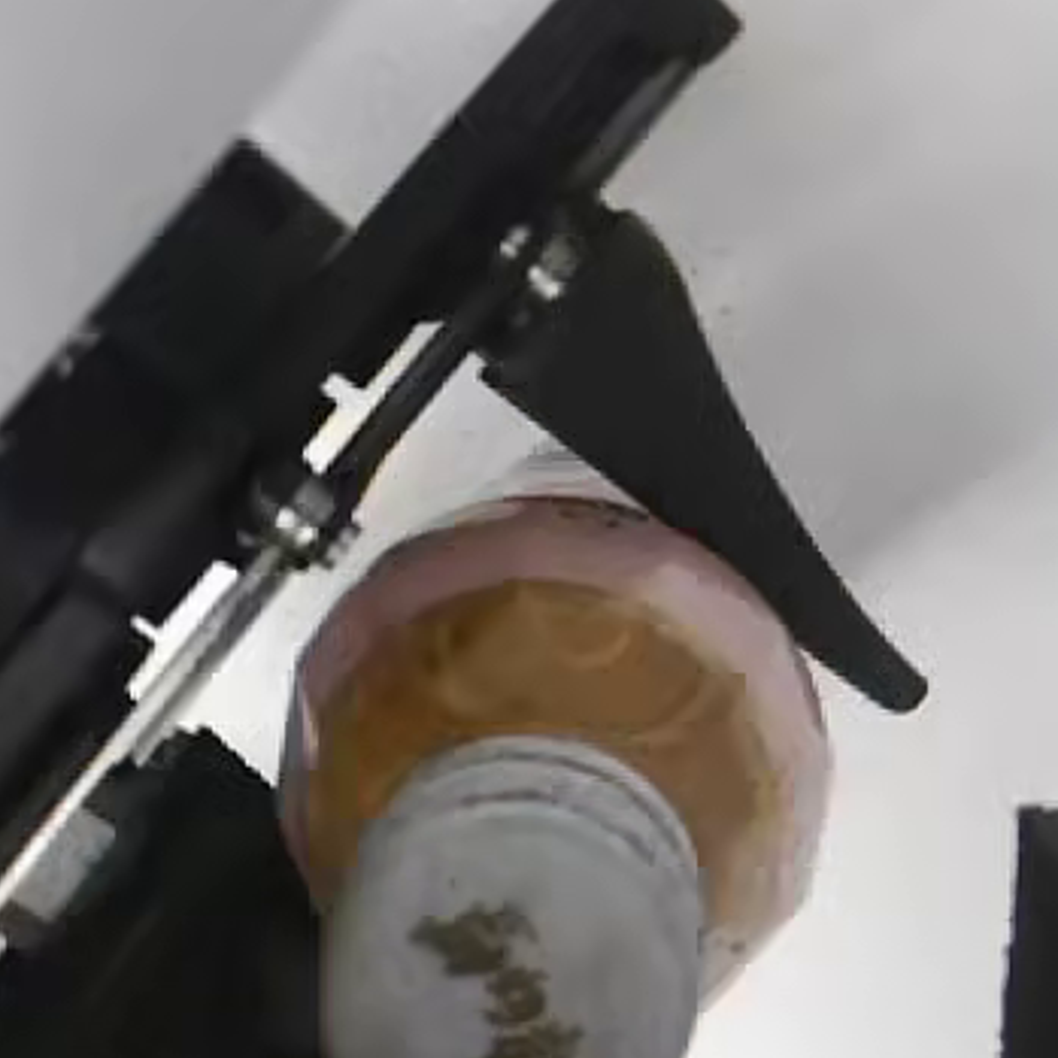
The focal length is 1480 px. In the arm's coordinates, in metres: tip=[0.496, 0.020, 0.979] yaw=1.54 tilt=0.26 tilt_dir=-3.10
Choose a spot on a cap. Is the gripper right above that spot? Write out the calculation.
Cap: pixel (513, 950)
Spot straight below the gripper: (642, 928)
Offset right in the image ≈ -0.010 m
Offset up in the image ≈ 0.002 m
Image right, in the arm's axes = (cos(yaw), sin(yaw)) = (cos(1.54), sin(1.54)) = (0.031, 1.000)
Image up, in the arm's axes = (-sin(yaw), cos(yaw)) = (-1.000, 0.031)
Move = offset right × image right + offset up × image up = -0.010 × (0.031, 1.000) + 0.002 × (-1.000, 0.031) = (-0.002, -0.010) m
Target = tip + move = (0.496, 0.020) + (-0.002, -0.010) = (0.494, 0.010) m
Length of the move = √((-0.002)² + (-0.010)²) = 0.010 m
Lined up (within 0.02 m)? 0.010 < 0.02, so yes
